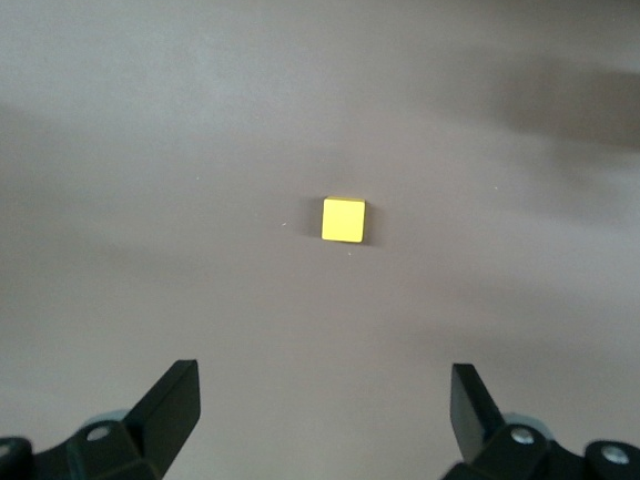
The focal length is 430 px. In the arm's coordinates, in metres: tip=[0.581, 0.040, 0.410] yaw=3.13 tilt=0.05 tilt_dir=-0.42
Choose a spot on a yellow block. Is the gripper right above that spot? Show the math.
Yellow block: pixel (344, 213)
Where the gripper would land: (359, 237)
Error right in the image ≈ -0.018 m
Error up in the image ≈ 0.030 m
Image right, in the arm's axes = (cos(yaw), sin(yaw)) = (cos(3.13), sin(3.13)) = (-1.000, 0.012)
Image up, in the arm's axes = (-sin(yaw), cos(yaw)) = (-0.012, -1.000)
Move = error right × image right + error up × image up = -0.018 × (-1.000, 0.012) + 0.030 × (-0.012, -1.000) = (0.018, -0.030) m
New position = tip + move = (0.581, 0.040) + (0.018, -0.030) = (0.599, 0.010) m
Distance to move = √(0.018² + (-0.030)²) = 0.035 m
Lined up (within 0.02 m)? 0.035 ≥ 0.02, so no
